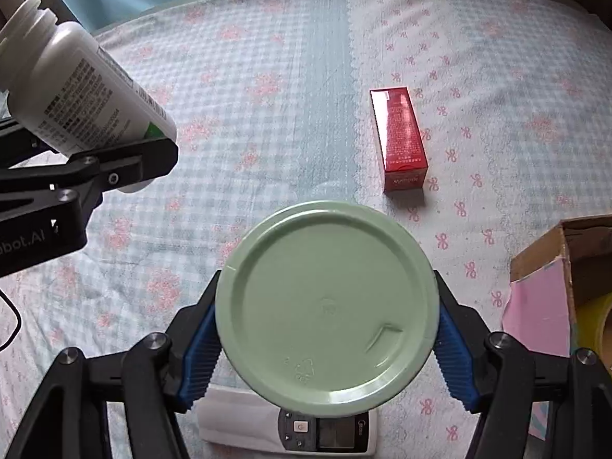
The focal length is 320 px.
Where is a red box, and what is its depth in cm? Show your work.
Pixel: (400, 138)
Endpoints: (378, 142), (421, 136)
Size in the image = sqrt((421 - 378)**2 + (142 - 136)**2) = 43 px
Actual size ~ 4.2 cm
Depth = focal length * actual size / size in the image = 320 * 4.2 / 43 = 31.3 cm
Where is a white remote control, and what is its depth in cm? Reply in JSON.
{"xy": [293, 425], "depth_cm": 21.3}
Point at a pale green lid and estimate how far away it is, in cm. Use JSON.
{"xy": [327, 305], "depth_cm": 9.0}
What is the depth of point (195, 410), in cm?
23.0
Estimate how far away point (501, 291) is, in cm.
25.6
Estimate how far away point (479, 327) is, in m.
0.08
